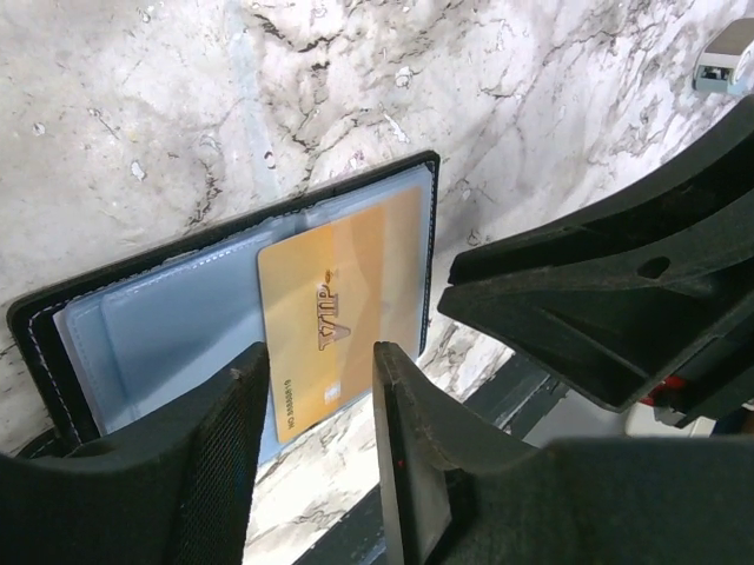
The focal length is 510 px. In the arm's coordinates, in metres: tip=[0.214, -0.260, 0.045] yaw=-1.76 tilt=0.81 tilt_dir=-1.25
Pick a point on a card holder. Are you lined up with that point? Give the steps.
Card holder: at (126, 332)
Spot straight below the gripper: (263, 314)
Gap right in the picture ≈ -0.043 m
Gap up in the picture ≈ 0.012 m, ignoring height (the point only appears below the landing spot because of the viewpoint)
Picture right, in the arm's axes = (cos(yaw), sin(yaw)) = (cos(-1.76), sin(-1.76)) = (-0.188, -0.982)
Picture up, in the arm's axes = (-sin(yaw), cos(yaw)) = (0.982, -0.188)
Move = gap right × picture right + gap up × picture up = -0.043 × (-0.188, -0.982) + 0.012 × (0.982, -0.188) = (0.020, 0.040) m
Goal = tip + move = (0.214, -0.260) + (0.020, 0.040) = (0.234, -0.220) m
Length of the move = √(0.020² + 0.040²) = 0.045 m
Lined up (within 0.02 m)? 0.045 ≥ 0.02, so no
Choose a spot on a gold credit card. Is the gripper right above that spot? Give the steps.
Gold credit card: at (338, 273)
Spot straight below the gripper: (263, 314)
Gap right in the picture ≈ 0.033 m
Gap up in the picture ≈ 0.003 m
Picture right, in the arm's axes = (cos(yaw), sin(yaw)) = (cos(-1.76), sin(-1.76)) = (-0.188, -0.982)
Picture up, in the arm's axes = (-sin(yaw), cos(yaw)) = (0.982, -0.188)
Move = gap right × picture right + gap up × picture up = 0.033 × (-0.188, -0.982) + 0.003 × (0.982, -0.188) = (-0.003, -0.033) m
Goal = tip + move = (0.214, -0.260) + (-0.003, -0.033) = (0.211, -0.293) m
Length of the move = √((-0.003)² + (-0.033)²) = 0.033 m
Lined up (within 0.02 m)? 0.033 ≥ 0.02, so no
